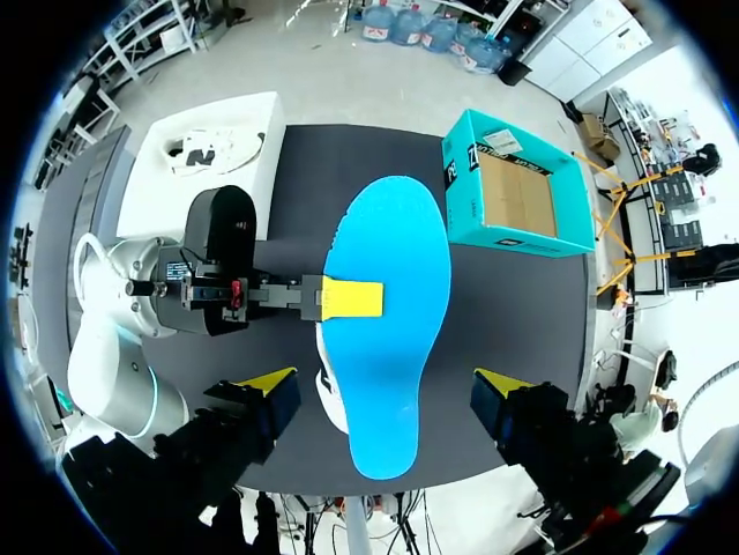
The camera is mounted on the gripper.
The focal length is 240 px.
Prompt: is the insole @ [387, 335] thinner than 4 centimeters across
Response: no

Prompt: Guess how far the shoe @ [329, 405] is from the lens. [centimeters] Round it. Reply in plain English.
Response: Approximately 44 centimeters.

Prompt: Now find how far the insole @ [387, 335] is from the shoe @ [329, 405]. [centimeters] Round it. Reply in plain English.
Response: About 36 centimeters, straight-line.

